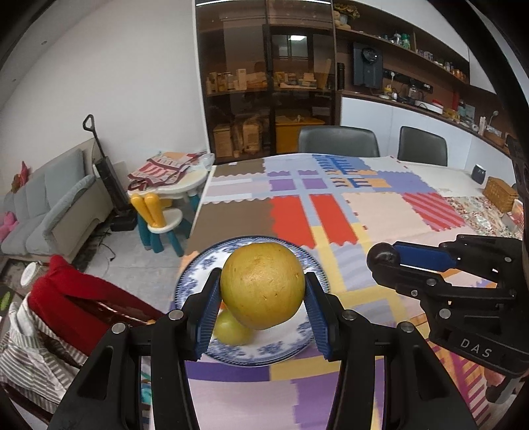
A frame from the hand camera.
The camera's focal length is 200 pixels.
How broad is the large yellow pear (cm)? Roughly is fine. Roughly 5 cm.
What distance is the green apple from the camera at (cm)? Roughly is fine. Roughly 19 cm.
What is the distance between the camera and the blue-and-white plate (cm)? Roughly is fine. Roughly 19 cm.
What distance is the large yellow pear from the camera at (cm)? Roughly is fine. Roughly 9 cm.
